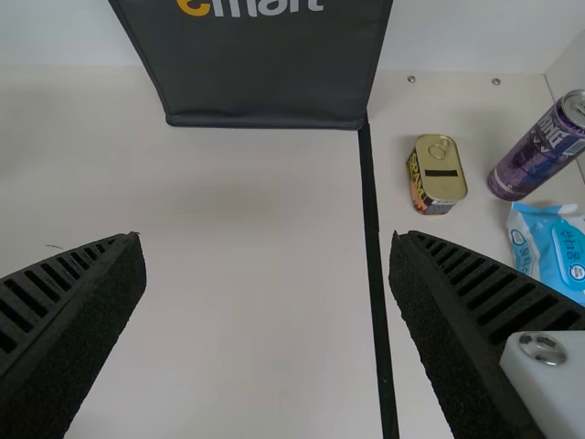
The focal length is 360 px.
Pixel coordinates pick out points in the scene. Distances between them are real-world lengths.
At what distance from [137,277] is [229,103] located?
43.6 cm

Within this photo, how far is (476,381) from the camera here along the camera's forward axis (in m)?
0.064

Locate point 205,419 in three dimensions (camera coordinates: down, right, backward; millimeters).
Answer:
(213, -94, -378)

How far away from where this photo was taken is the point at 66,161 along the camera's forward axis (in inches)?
20.15

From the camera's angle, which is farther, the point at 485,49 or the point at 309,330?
the point at 485,49

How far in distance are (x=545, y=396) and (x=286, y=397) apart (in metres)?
0.376

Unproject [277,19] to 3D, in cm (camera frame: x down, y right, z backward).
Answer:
(-21.6, -1.7, -38.5)

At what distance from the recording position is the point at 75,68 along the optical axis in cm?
58.8

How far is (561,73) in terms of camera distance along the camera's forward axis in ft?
1.842

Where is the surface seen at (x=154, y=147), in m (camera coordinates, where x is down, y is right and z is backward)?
(-0.104, -0.202, -0.522)

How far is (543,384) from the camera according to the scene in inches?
2.17

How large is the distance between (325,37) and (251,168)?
0.642 ft

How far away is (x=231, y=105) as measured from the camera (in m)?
0.507

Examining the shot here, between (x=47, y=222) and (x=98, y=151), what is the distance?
0.397 feet

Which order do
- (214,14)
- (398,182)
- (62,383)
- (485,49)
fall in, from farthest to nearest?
(485,49) → (398,182) → (214,14) → (62,383)

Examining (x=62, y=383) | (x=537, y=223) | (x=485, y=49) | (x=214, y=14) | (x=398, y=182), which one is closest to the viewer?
(x=62, y=383)

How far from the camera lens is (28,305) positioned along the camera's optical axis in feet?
0.256

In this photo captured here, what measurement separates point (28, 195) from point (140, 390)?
31.1 centimetres

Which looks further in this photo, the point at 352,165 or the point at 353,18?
the point at 352,165

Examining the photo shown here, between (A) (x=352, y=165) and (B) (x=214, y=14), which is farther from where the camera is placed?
(A) (x=352, y=165)

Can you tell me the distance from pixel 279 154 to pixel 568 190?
1.361 feet

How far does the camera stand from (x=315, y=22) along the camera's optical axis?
0.387 m

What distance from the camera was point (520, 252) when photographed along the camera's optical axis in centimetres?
44.7
